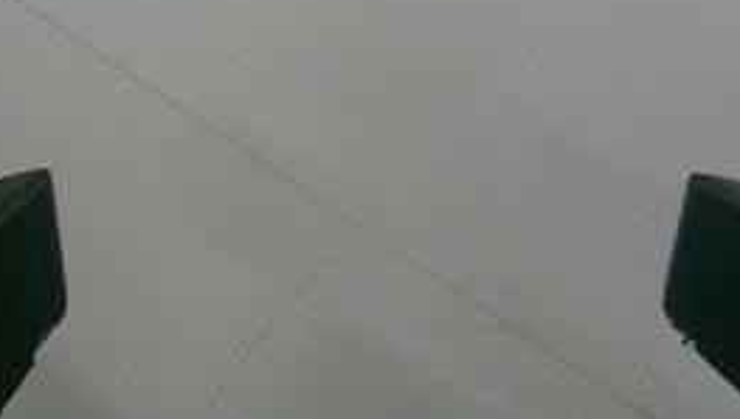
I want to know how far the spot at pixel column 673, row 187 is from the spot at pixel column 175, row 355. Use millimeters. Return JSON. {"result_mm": 160}
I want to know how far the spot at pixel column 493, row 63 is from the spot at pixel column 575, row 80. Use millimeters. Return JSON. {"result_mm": 28}
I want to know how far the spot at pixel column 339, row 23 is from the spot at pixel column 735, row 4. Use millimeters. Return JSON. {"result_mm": 142}
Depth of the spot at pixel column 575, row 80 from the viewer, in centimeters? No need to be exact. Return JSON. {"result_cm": 22}
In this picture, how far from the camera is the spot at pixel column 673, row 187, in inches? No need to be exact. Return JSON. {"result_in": 8}
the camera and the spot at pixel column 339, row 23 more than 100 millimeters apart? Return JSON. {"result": true}
